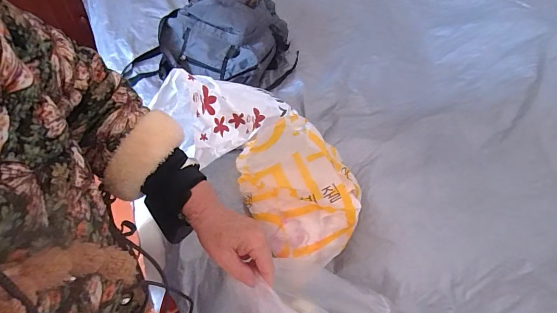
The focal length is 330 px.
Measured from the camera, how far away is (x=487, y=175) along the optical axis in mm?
745

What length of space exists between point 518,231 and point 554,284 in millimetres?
123

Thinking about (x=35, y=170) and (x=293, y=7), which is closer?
(x=35, y=170)

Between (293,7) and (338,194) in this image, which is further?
(293,7)

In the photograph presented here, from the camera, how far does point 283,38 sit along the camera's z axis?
100.0cm

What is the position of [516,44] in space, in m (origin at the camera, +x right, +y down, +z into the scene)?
(0.710, -0.336, 0.996)

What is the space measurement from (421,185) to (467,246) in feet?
0.47

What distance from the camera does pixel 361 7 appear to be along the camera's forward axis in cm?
123.2

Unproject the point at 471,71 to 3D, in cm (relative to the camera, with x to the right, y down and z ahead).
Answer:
(58.7, -25.7, 101.2)

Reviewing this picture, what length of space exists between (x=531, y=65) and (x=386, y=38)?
424 millimetres

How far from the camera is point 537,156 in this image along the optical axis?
824mm

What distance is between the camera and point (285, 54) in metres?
1.01

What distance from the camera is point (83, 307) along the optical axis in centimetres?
26.4

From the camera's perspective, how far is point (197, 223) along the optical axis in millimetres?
388

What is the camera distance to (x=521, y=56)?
0.97m

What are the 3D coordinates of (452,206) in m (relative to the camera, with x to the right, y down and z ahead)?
(0.350, 0.101, 0.669)

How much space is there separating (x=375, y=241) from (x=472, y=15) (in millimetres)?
922

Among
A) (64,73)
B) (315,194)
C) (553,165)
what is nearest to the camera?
(64,73)

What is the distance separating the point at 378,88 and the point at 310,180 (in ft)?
1.74

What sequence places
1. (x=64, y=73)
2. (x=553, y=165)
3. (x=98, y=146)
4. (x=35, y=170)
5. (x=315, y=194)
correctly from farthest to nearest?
(x=553, y=165), (x=315, y=194), (x=98, y=146), (x=64, y=73), (x=35, y=170)

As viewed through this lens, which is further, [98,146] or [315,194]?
[315,194]

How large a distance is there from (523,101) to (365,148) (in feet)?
1.61

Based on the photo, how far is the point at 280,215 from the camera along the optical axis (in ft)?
1.89
